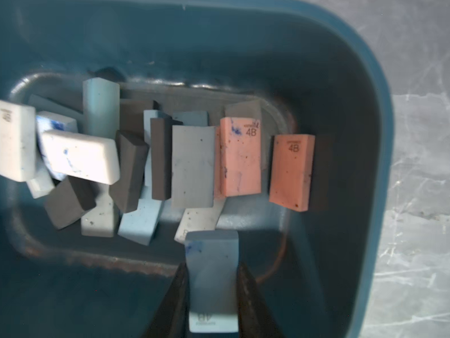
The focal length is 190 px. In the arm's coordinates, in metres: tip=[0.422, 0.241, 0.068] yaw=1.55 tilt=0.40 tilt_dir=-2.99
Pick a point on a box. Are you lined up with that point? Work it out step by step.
Box: at (375, 115)
Going straight down, the gripper lands at: (214, 272)
Gap right in the picture ≈ 0.064 m
Gap up in the picture ≈ 0.069 m
Picture right, in the arm's axes = (cos(yaw), sin(yaw)) = (cos(1.55), sin(1.55)) = (0.021, 1.000)
Picture up, in the arm's axes = (-sin(yaw), cos(yaw)) = (-1.000, 0.021)
Move = gap right * picture right + gap up * picture up = 0.064 * (0.021, 1.000) + 0.069 * (-1.000, 0.021) = (-0.068, 0.065) m
Goal = tip + move = (0.422, 0.241) + (-0.068, 0.065) = (0.354, 0.306) m
Length of the move = sqrt((-0.068)^2 + 0.065^2) = 0.094 m
Lined up (within 0.02 m)? 0.094 >= 0.02, so no
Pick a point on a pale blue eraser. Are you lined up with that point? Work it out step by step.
Pale blue eraser: at (211, 277)
Going straight down, the gripper lands at: (214, 272)
Gap right in the picture ≈ -0.001 m
Gap up in the picture ≈ 0.002 m
Picture right, in the arm's axes = (cos(yaw), sin(yaw)) = (cos(1.55), sin(1.55)) = (0.021, 1.000)
Picture up, in the arm's axes = (-sin(yaw), cos(yaw)) = (-1.000, 0.021)
Move = gap right * picture right + gap up * picture up = -0.001 * (0.021, 1.000) + 0.002 * (-1.000, 0.021) = (-0.002, -0.001) m
Goal = tip + move = (0.422, 0.241) + (-0.002, -0.001) = (0.420, 0.240) m
Length of the move = sqrt((-0.002)^2 + (-0.001)^2) = 0.002 m
Lined up (within 0.02 m)? 0.002 < 0.02, so yes
